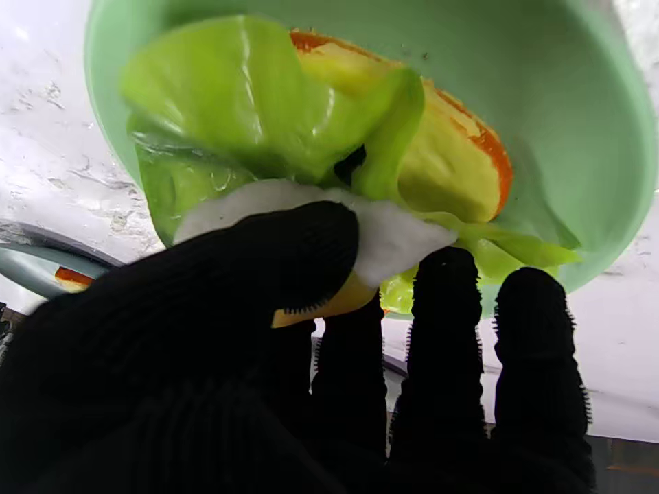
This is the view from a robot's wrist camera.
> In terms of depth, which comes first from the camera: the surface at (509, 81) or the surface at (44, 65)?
The surface at (509, 81)
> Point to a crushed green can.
No crushed green can visible
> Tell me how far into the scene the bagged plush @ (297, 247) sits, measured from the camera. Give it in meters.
No bagged plush visible
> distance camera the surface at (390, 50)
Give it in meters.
0.103 meters
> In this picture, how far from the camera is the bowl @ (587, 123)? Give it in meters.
0.092 meters
